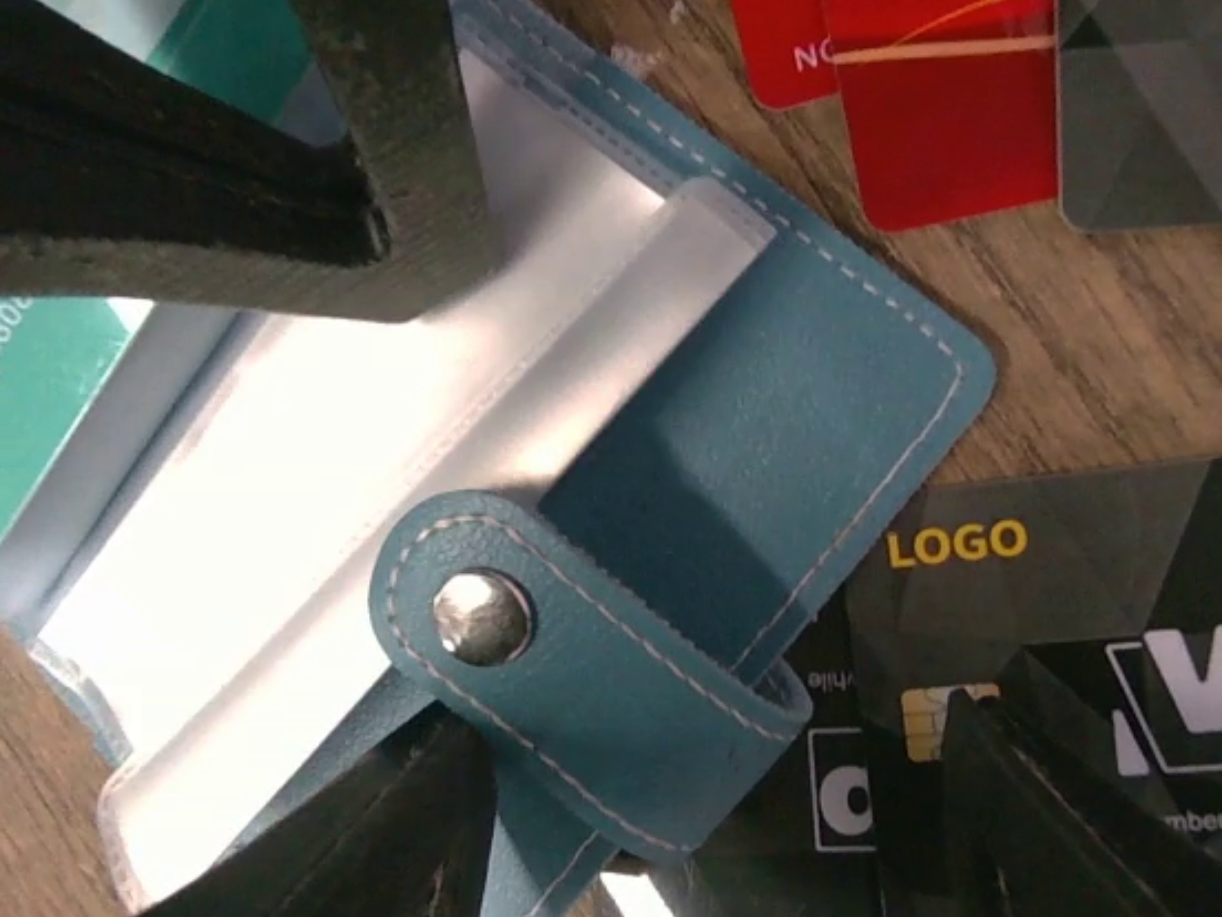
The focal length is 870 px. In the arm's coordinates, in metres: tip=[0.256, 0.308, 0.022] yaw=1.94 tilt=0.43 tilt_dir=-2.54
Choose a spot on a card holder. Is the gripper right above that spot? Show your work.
Card holder: at (775, 388)
Spot straight below the gripper: (718, 750)
Error right in the picture ≈ 0.006 m
Error up in the picture ≈ 0.040 m
Picture right, in the arm's axes = (cos(yaw), sin(yaw)) = (cos(1.94), sin(1.94)) = (-0.361, 0.933)
Picture up, in the arm's axes = (-sin(yaw), cos(yaw)) = (-0.933, -0.361)
Move = error right × picture right + error up × picture up = 0.006 × (-0.361, 0.933) + 0.040 × (-0.933, -0.361) = (-0.039, -0.009) m
New position = tip + move = (0.256, 0.308) + (-0.039, -0.009) = (0.217, 0.299) m
Length of the move = √((-0.039)² + (-0.009)²) = 0.040 m
Lined up (within 0.02 m)? 0.040 ≥ 0.02, so no
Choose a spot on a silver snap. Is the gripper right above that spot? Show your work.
Silver snap: at (479, 605)
Spot straight below the gripper: (718, 750)
Error right in the picture ≈ -0.021 m
Error up in the picture ≈ 0.019 m
Picture right, in the arm's axes = (cos(yaw), sin(yaw)) = (cos(1.94), sin(1.94)) = (-0.361, 0.933)
Picture up, in the arm's axes = (-sin(yaw), cos(yaw)) = (-0.933, -0.361)
Move = error right × picture right + error up × picture up = -0.021 × (-0.361, 0.933) + 0.019 × (-0.933, -0.361) = (-0.010, -0.026) m
New position = tip + move = (0.256, 0.308) + (-0.010, -0.026) = (0.246, 0.282) m
Length of the move = √((-0.010)² + (-0.026)²) = 0.028 m
Lined up (within 0.02 m)? 0.028 ≥ 0.02, so no
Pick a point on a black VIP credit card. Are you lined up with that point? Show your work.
Black VIP credit card: at (1203, 621)
Spot straight below the gripper: (718, 750)
Error right in the picture ≈ 0.053 m
Error up in the picture ≈ 0.015 m
Picture right, in the arm's axes = (cos(yaw), sin(yaw)) = (cos(1.94), sin(1.94)) = (-0.361, 0.933)
Picture up, in the arm's axes = (-sin(yaw), cos(yaw)) = (-0.933, -0.361)
Move = error right × picture right + error up × picture up = 0.053 × (-0.361, 0.933) + 0.015 × (-0.933, -0.361) = (-0.033, 0.044) m
New position = tip + move = (0.256, 0.308) + (-0.033, 0.044) = (0.223, 0.352) m
Length of the move = √((-0.033)² + 0.044²) = 0.055 m
Lined up (within 0.02 m)? 0.055 ≥ 0.02, so no
